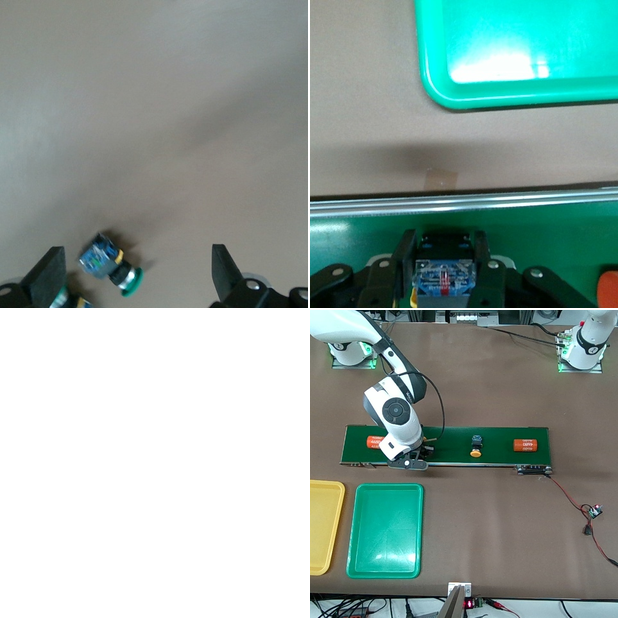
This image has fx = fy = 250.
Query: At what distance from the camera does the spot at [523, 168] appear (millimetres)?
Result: About 236 mm.
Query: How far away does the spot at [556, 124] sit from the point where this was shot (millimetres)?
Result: The depth is 230 mm.
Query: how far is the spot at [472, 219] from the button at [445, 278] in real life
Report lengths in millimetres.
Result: Just about 43 mm.
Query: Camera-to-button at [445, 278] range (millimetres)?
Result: 136 mm from the camera.
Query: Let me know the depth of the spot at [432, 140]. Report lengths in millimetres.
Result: Estimated at 230 mm.
